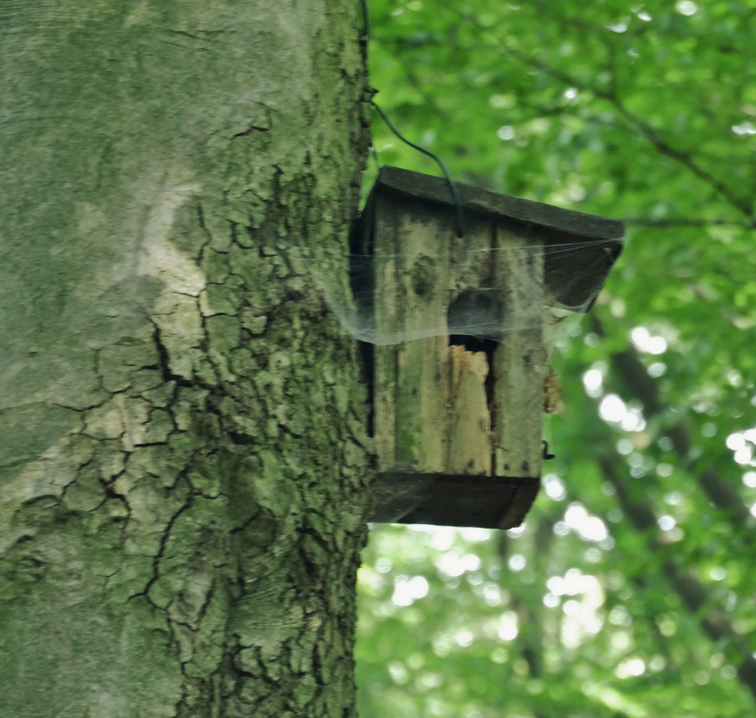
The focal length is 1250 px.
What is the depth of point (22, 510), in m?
0.823
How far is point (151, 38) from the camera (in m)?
0.928
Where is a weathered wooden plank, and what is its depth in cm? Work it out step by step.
Pixel: (519, 358)
Edges: (517, 475), (519, 235)
Span in pixels = sqrt((519 - 517)^2 + (475 - 235)^2) = 240 px
Physical span ≈ 21.4 cm
Depth = focal length * physical span / span in pixels = 1250 * 21.4 / 240 = 111.5 cm
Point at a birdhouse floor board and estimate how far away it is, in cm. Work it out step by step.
Pixel: (453, 500)
Edges: (376, 498), (532, 500)
Span in pixels = sqrt((532 - 376)^2 + (500 - 498)^2) = 156 px
Physical span ≈ 13.9 cm
Depth = focal length * physical span / span in pixels = 1250 * 13.9 / 156 = 111.4 cm
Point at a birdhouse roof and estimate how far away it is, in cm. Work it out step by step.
Pixel: (538, 221)
Edges: (381, 169), (611, 266)
Span in pixels = sqrt((611 - 381)^2 + (266 - 169)^2) = 250 px
Physical span ≈ 22.6 cm
Depth = focal length * physical span / span in pixels = 1250 * 22.6 / 250 = 113.0 cm
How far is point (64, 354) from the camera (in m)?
0.854
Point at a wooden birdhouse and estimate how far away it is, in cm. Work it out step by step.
Pixel: (464, 342)
Edges: (446, 523), (482, 191)
Span in pixels = sqrt((482 - 446)^2 + (523 - 191)^2) = 334 px
Physical span ≈ 29.5 cm
Depth = focal length * physical span / span in pixels = 1250 * 29.5 / 334 = 110.4 cm
